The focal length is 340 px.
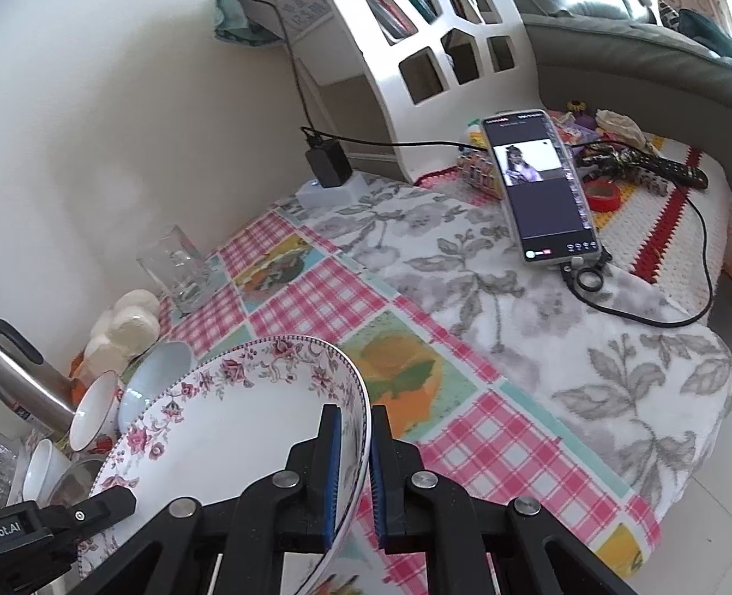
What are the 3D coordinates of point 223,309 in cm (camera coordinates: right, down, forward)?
(-18.2, 1.3, 40.1)

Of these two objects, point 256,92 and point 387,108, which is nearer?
point 387,108

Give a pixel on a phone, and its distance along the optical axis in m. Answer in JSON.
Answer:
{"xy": [542, 187], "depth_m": 0.253}

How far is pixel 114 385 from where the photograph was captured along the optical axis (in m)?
0.296

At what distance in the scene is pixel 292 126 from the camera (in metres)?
0.596

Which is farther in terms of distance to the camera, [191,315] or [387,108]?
[191,315]

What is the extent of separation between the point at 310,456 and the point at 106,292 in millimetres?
669

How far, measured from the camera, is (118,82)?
384 millimetres

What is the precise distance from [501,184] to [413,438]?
222 millimetres

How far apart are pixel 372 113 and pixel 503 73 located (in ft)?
0.939

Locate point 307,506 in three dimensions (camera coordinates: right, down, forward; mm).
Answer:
(-13, 49, 67)

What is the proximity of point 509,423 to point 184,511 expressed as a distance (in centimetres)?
18.1

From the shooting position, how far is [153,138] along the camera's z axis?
470 millimetres

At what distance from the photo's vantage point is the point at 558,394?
181 millimetres

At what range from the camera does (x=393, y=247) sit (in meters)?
0.356

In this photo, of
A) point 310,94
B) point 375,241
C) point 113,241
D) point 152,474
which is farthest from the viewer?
point 310,94

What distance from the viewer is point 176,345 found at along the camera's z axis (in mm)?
291

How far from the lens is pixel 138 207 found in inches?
19.92
